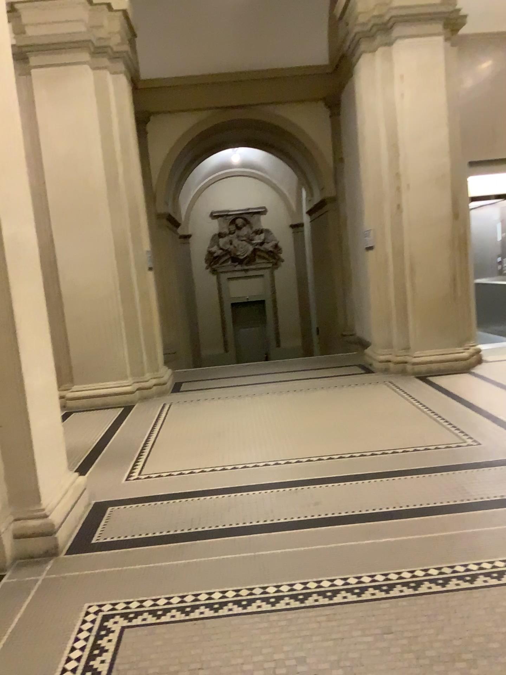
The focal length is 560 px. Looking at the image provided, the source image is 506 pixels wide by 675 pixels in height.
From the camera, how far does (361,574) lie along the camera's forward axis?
2588mm

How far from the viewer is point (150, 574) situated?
2768mm

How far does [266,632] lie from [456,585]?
0.86 metres

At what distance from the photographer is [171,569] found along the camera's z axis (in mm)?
2801

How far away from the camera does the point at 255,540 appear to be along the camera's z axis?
301 centimetres

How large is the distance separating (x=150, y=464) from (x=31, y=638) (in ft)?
6.82

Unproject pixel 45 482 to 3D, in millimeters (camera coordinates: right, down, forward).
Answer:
(-1195, 879, 3227)

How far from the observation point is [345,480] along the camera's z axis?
3.75 meters

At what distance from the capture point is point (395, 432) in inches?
180

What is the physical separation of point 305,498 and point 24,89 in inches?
119

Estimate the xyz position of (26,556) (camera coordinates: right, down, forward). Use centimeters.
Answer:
(-121, 122, 301)

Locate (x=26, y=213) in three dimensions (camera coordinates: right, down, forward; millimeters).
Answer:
(-1322, -683, 3277)

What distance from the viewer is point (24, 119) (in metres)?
3.30

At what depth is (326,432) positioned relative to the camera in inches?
189

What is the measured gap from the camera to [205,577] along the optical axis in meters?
2.70

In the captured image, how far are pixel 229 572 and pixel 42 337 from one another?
165cm

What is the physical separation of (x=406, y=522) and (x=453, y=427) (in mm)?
1688

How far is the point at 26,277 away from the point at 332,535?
88.2 inches
